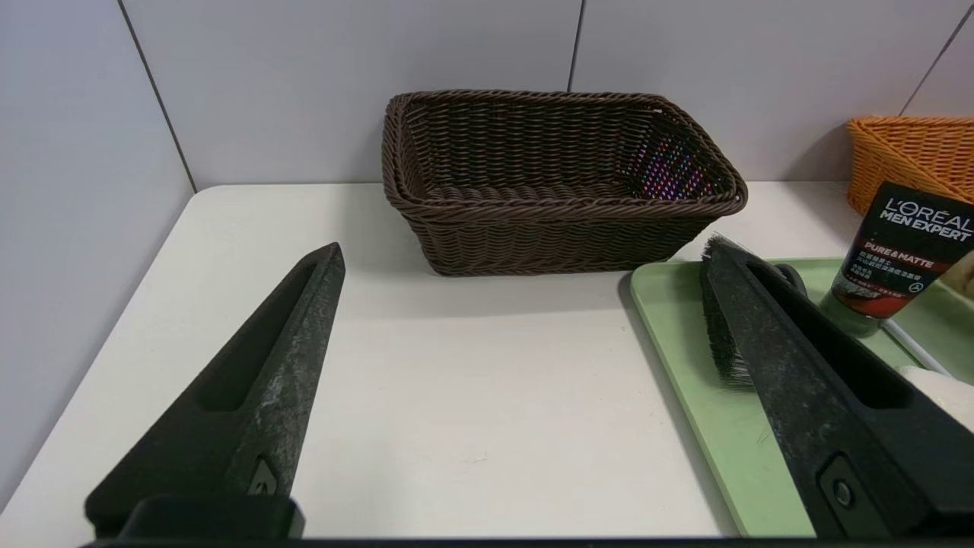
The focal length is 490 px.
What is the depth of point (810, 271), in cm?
47.0
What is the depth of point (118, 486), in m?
0.061
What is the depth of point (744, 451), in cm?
32.9
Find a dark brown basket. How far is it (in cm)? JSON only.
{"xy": [562, 183], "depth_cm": 55.5}
